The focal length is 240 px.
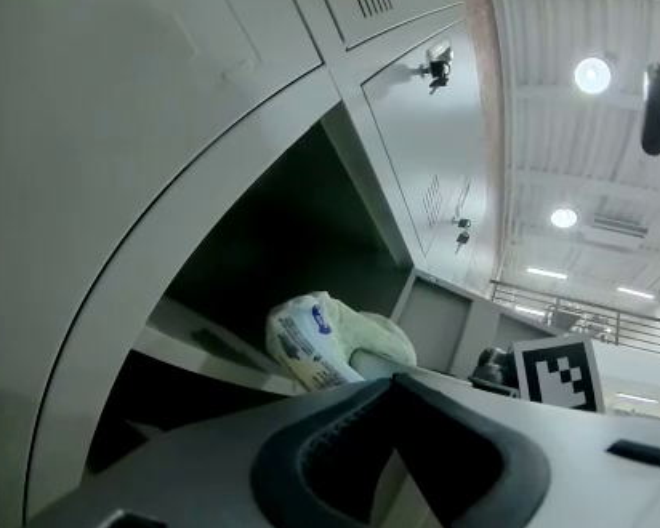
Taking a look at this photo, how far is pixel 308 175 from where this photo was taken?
28.1 centimetres

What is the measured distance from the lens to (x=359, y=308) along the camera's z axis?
351mm

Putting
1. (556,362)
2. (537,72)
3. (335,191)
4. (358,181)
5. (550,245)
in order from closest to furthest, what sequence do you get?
1. (556,362)
2. (358,181)
3. (335,191)
4. (537,72)
5. (550,245)

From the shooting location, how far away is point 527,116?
8.386ft

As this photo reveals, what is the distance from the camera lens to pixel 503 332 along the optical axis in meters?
0.281

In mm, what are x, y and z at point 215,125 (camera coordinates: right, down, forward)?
(-63, -71, 117)

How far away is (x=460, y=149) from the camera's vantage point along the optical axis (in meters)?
0.392

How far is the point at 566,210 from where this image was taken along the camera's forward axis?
2895mm

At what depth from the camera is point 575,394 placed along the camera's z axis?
0.092 meters

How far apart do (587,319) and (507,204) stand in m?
3.003

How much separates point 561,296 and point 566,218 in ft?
5.869

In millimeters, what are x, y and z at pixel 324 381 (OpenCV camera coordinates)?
(-7, 92, 182)

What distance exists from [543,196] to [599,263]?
6.906 feet

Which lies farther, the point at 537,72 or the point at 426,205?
the point at 537,72

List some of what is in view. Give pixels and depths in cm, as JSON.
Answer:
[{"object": "packet", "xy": [319, 341], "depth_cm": 19.3}]

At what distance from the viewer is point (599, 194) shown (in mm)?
2351

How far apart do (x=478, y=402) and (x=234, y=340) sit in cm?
31.4

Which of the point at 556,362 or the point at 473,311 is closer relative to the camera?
the point at 556,362
